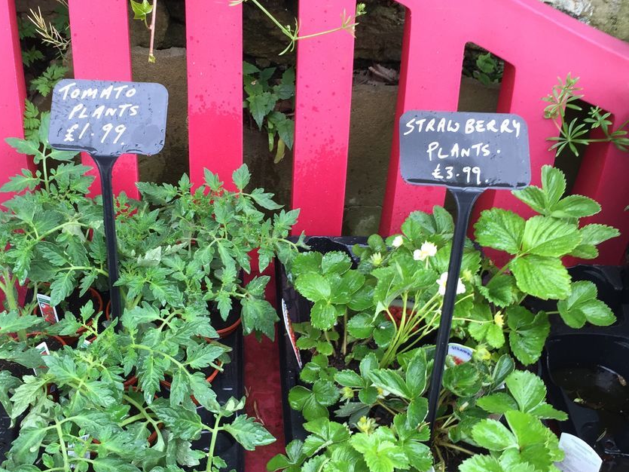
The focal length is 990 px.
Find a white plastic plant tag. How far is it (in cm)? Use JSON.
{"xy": [291, 333], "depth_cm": 100.4}
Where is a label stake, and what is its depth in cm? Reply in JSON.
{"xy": [466, 180], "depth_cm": 79.1}
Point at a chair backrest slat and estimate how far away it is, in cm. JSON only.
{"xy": [322, 92], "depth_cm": 106.2}
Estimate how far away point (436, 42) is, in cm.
103.3
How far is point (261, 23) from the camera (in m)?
1.22
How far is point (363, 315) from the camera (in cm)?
96.0
